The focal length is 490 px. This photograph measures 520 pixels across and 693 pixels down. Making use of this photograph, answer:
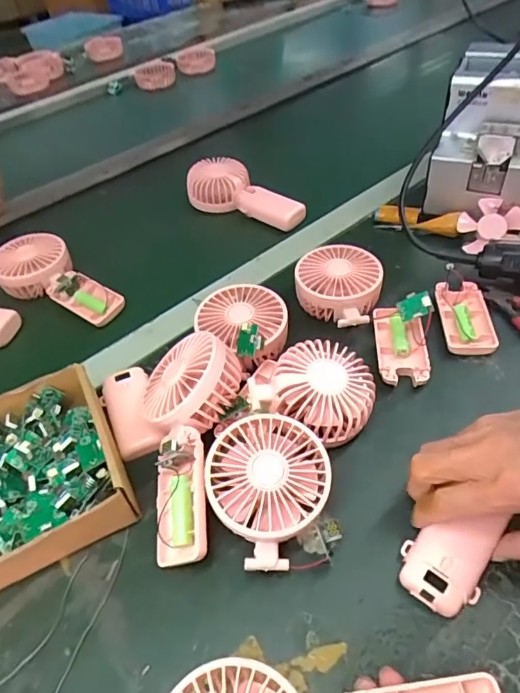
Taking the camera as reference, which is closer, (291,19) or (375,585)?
(375,585)

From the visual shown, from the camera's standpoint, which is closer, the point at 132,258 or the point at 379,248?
the point at 379,248

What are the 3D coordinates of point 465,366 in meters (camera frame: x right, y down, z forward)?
(0.191, 0.018, 0.456)

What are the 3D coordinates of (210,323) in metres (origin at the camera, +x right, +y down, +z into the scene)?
(-0.047, -0.022, 0.469)

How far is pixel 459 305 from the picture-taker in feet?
1.633

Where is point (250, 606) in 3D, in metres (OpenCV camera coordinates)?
(-0.007, 0.175, 0.332)

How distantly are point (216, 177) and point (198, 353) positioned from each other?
0.358 m

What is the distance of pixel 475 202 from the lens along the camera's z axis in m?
0.572

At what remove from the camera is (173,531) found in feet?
1.155

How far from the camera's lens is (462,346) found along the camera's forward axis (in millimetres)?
460

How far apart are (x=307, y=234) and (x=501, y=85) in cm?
26.2

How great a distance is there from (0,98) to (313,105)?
2.228 ft

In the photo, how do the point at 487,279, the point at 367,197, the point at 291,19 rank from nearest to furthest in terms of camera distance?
the point at 487,279, the point at 367,197, the point at 291,19

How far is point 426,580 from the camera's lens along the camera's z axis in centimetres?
32.1

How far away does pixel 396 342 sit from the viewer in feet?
1.515

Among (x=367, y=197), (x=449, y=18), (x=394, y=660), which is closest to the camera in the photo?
(x=394, y=660)

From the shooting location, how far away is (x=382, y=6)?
1243mm

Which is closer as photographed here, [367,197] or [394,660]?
[394,660]

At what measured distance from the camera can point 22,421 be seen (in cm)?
42.5

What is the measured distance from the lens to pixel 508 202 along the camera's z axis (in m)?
0.539

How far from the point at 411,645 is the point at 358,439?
0.151m

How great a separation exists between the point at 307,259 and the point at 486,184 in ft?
0.732

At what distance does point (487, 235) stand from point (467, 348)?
6.78 inches
